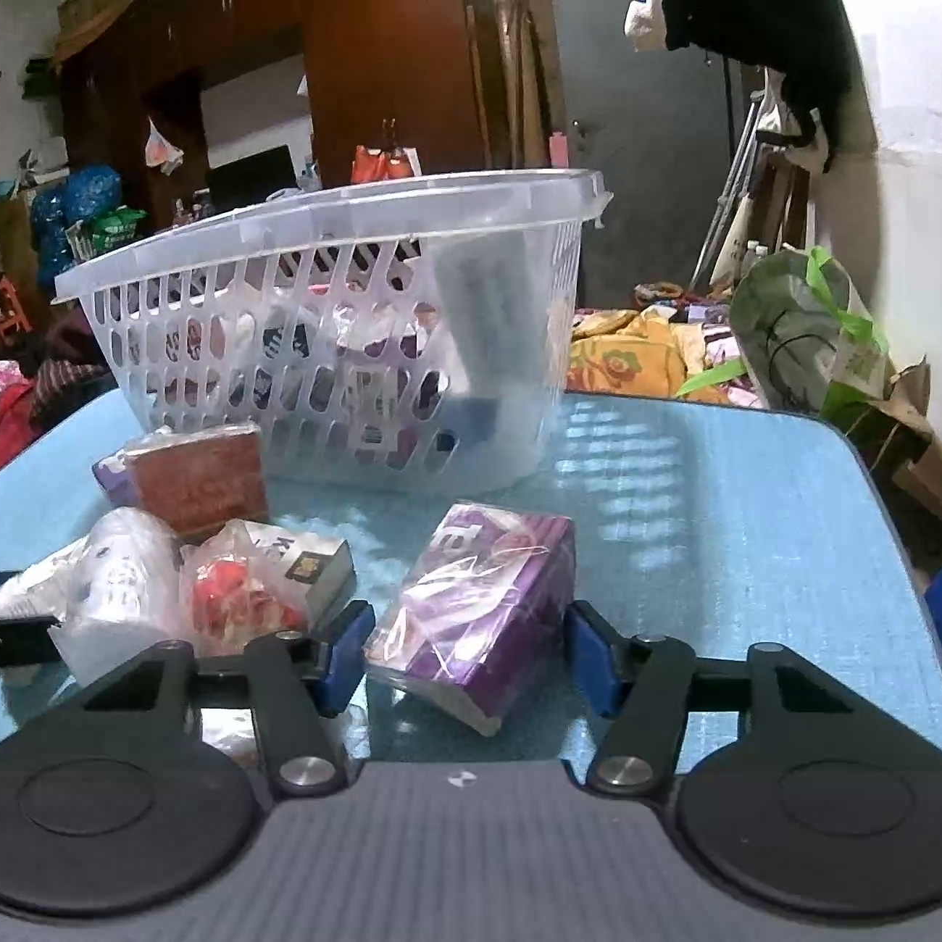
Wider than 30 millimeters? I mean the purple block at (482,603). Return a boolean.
true
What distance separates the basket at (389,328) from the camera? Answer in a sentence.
In this image, the depth of the basket at (389,328) is roughly 198 millimeters.
